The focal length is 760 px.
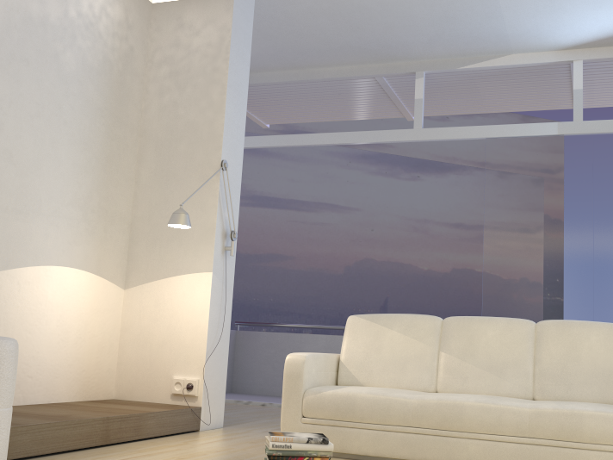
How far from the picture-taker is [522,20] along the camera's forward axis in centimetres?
675

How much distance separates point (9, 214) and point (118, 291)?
4.01 ft

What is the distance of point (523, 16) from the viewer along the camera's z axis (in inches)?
263

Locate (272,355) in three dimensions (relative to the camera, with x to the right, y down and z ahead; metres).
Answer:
(-0.40, 1.49, 9.08)

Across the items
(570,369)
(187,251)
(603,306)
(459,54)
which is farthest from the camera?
(459,54)

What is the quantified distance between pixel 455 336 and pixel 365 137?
3.55 meters

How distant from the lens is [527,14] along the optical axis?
6.62 m

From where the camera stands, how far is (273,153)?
12449 millimetres

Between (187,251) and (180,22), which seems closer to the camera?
(187,251)

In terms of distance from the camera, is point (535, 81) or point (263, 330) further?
point (263, 330)

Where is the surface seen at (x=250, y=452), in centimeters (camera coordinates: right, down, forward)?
(-31, 125, 431)

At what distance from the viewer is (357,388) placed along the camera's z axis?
4.41 metres

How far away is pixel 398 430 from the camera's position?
13.7ft

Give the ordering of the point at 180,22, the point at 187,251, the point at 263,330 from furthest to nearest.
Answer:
1. the point at 263,330
2. the point at 180,22
3. the point at 187,251

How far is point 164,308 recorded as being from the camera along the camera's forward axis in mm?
5464

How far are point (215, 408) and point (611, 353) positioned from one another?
2.67 metres

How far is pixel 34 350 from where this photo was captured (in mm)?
4713

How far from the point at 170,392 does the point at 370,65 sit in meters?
4.25

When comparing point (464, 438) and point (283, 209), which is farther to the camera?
point (283, 209)

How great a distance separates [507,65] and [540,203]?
4.69 feet

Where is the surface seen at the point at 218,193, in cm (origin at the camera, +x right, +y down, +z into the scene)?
(-63, -26, 547)

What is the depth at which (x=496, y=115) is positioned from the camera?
14.5 meters

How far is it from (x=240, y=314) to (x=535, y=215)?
5879 mm
